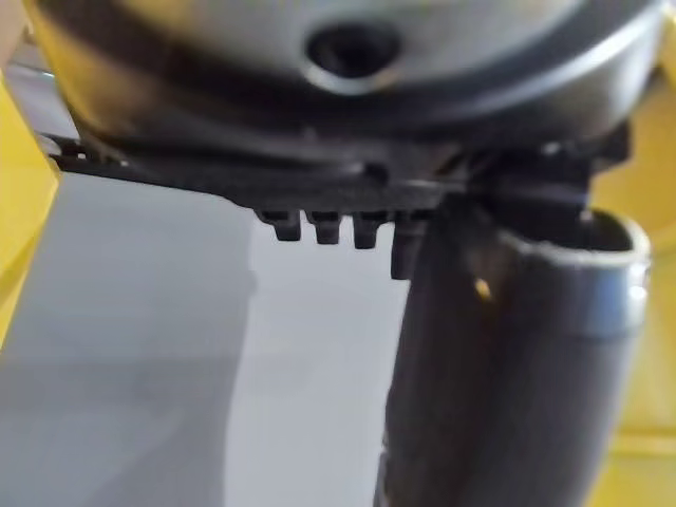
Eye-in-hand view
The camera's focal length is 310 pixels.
- what is distance of pixel (500, 400) to the camera
- Roughly 4.9 cm from the viewpoint.
- At what distance from the camera does pixel (500, 165) appear?
- Close to 5.3 cm.
- Find the distance between pixel (188, 93) and the camera.
- 4.6 cm.
- Checking: how far is pixel (500, 165) from pixel (237, 196)?
- I'd say 5.1 cm.
- Range to pixel (237, 196)?
- 6.7 cm from the camera.
- Say how far pixel (188, 93) is from pixel (447, 191).
- About 4.4 cm.
- Could you work out the distance between pixel (500, 400) and pixel (401, 204)?
- They're about 4.3 cm apart.
